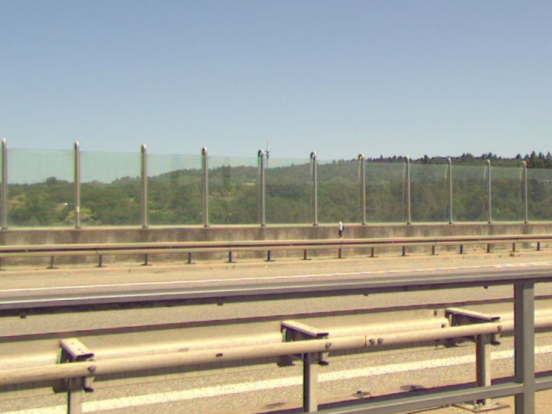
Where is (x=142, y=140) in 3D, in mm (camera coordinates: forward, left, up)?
(23475, 4092, 2000)

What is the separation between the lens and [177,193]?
187ft

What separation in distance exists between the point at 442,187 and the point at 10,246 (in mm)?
16046

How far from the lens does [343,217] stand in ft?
87.2

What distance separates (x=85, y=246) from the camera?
2163 cm

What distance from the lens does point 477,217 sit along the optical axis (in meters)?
29.2

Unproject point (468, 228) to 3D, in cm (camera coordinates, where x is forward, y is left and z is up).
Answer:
(2885, -777, -81)

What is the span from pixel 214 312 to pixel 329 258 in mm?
13481

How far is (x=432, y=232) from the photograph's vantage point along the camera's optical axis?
26705mm

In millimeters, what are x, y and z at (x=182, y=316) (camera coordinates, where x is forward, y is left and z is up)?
(10323, 1251, -1446)

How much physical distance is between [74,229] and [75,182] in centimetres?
137

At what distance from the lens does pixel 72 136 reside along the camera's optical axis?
2271 centimetres

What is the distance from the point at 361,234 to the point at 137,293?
12831 millimetres

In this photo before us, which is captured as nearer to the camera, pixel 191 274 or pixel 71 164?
pixel 191 274

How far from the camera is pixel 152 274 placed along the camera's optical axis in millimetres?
18521

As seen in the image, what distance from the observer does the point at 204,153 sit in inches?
961

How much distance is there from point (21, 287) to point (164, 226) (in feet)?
28.5

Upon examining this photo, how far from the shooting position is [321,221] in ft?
85.3

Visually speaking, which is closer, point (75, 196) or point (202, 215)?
point (75, 196)

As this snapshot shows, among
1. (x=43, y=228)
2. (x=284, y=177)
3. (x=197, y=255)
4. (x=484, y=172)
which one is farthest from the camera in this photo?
(x=284, y=177)

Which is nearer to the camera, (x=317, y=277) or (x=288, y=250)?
(x=317, y=277)

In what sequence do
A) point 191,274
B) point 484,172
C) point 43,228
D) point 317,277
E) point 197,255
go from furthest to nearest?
point 484,172 > point 197,255 > point 43,228 > point 191,274 > point 317,277

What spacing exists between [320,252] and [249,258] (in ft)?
10.7
